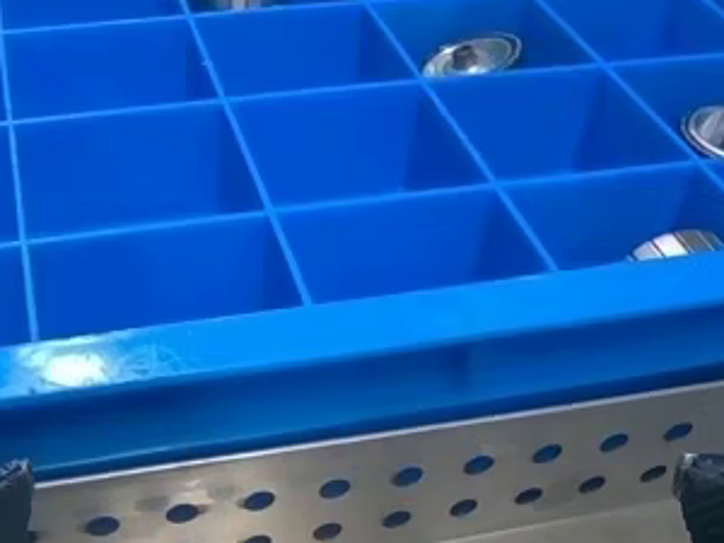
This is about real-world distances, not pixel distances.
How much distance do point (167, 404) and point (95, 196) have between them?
0.109 meters

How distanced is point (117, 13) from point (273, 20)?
7.7cm

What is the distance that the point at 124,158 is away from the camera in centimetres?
26.0

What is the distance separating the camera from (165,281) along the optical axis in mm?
228

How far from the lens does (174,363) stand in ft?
0.540

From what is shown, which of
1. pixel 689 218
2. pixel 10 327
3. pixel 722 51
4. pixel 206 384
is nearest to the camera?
pixel 206 384

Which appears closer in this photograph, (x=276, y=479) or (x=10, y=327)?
(x=276, y=479)

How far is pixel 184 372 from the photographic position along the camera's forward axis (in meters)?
0.163

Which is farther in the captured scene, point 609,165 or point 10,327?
point 609,165

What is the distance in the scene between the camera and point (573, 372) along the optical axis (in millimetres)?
201

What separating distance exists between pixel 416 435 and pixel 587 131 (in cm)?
15.8

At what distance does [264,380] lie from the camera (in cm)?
17.5

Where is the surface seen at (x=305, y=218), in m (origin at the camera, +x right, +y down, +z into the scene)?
(-0.014, -0.012, 0.233)

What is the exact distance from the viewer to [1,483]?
3.47 inches

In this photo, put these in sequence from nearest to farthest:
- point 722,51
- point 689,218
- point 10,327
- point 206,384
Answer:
point 206,384 < point 10,327 < point 689,218 < point 722,51

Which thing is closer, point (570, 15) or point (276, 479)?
point (276, 479)

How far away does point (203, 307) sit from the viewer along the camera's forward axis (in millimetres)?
236

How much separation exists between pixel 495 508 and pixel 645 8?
21.2 cm

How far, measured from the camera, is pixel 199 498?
0.574ft

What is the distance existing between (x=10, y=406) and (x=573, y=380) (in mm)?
113

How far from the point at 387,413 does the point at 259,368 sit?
34mm

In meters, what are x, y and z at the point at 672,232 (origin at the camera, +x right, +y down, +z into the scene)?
(0.082, -0.009, 0.268)

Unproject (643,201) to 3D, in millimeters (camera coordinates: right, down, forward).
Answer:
(73, -17, 265)
